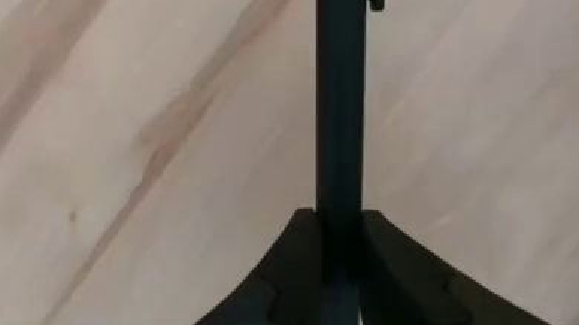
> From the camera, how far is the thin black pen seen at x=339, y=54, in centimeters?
9.1cm
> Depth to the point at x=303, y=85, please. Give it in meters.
0.162m
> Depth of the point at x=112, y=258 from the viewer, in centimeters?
16.8cm
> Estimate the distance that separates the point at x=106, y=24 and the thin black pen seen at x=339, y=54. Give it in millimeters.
104mm
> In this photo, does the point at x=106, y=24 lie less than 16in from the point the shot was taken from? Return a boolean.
true
